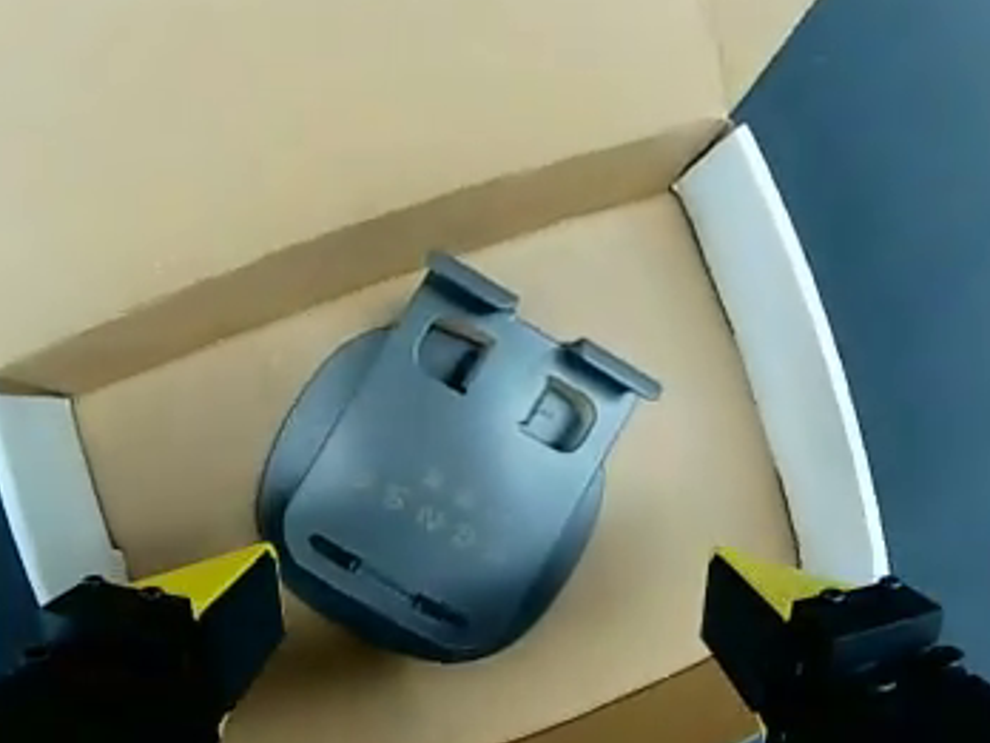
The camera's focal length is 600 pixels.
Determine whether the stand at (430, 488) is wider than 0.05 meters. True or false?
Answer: true
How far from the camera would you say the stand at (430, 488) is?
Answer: I'd say 0.129 meters.
